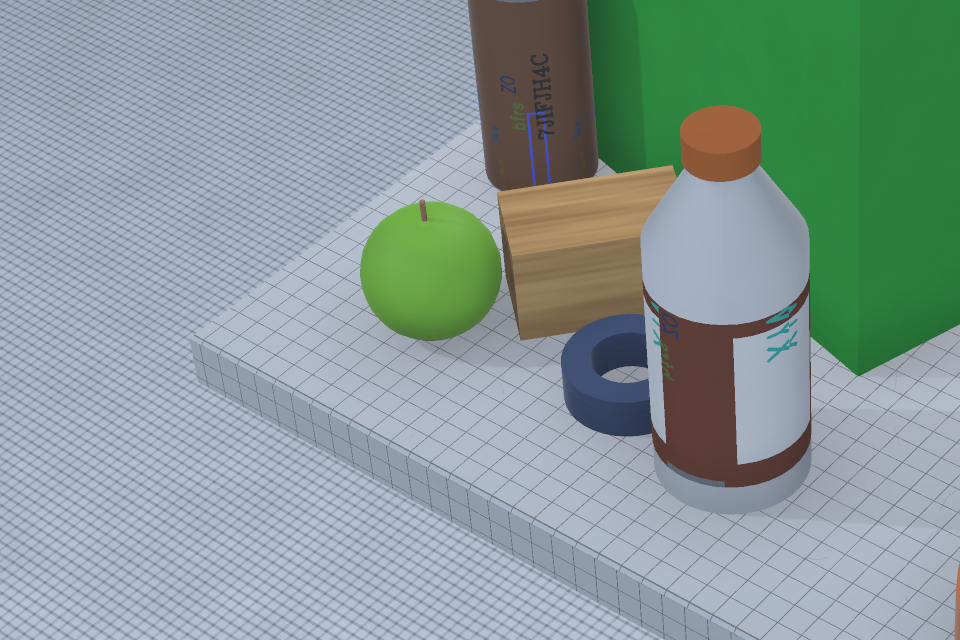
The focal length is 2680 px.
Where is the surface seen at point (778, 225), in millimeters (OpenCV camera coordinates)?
(112, -35, 1004)

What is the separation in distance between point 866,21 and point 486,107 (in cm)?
24.7

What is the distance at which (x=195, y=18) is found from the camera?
2639 millimetres

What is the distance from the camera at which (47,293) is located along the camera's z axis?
2328 millimetres

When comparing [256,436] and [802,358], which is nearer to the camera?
[802,358]

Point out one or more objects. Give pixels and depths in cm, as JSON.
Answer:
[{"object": "block", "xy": [577, 248], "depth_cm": 113.9}]

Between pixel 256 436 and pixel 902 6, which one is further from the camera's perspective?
pixel 256 436

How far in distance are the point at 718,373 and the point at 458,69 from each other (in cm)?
153.1

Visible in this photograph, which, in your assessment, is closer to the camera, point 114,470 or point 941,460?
point 941,460

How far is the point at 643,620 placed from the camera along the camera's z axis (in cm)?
106.7

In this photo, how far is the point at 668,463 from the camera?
1076 mm

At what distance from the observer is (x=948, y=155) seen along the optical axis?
1.086 metres

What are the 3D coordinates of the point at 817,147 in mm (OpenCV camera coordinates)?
(136, -70, 1082)

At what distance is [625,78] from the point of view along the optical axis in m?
1.205

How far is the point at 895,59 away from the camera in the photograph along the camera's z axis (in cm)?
103.8

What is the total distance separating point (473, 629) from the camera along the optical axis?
1.981 m

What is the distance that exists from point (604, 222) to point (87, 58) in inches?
60.26

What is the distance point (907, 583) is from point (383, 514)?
1.072 m
